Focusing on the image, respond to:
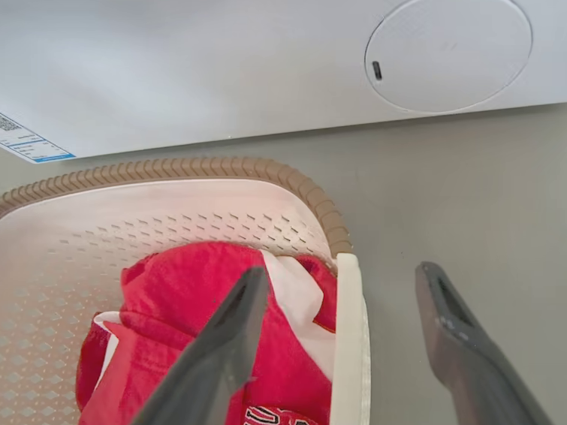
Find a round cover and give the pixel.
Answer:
(448, 50)

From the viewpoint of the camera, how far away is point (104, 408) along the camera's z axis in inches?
8.31

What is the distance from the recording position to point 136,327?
0.721 ft

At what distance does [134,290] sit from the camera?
0.747ft

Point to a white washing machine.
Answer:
(230, 55)

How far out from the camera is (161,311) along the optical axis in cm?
22.3
